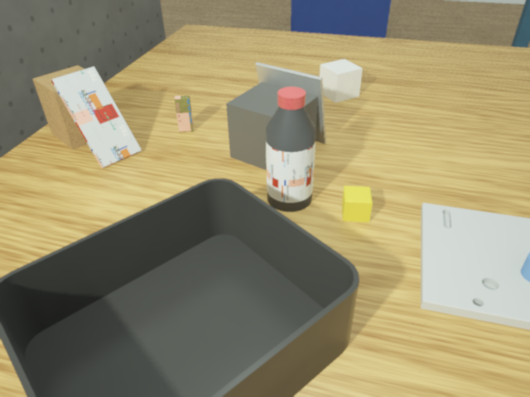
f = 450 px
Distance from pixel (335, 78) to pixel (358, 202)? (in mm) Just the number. 330
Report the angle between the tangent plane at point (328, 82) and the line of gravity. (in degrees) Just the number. 0
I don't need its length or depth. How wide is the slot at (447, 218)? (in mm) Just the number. 9
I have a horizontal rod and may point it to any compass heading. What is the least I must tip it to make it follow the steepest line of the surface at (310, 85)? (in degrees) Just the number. 76
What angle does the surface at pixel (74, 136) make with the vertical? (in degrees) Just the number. 0
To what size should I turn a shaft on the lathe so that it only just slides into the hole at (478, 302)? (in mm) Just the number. 10
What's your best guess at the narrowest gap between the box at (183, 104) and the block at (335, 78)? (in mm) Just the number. 253
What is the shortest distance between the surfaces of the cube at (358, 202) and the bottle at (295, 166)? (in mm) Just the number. 38
